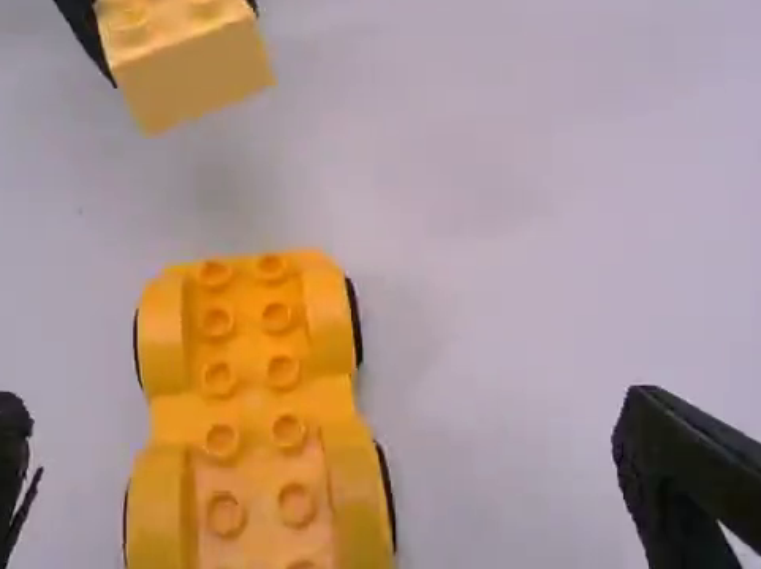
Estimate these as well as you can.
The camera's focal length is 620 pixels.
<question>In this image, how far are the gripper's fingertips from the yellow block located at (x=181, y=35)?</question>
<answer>0.081 meters.</answer>
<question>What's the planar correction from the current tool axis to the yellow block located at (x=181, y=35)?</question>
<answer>Left: 0.030 meters; up: 0.047 meters.</answer>
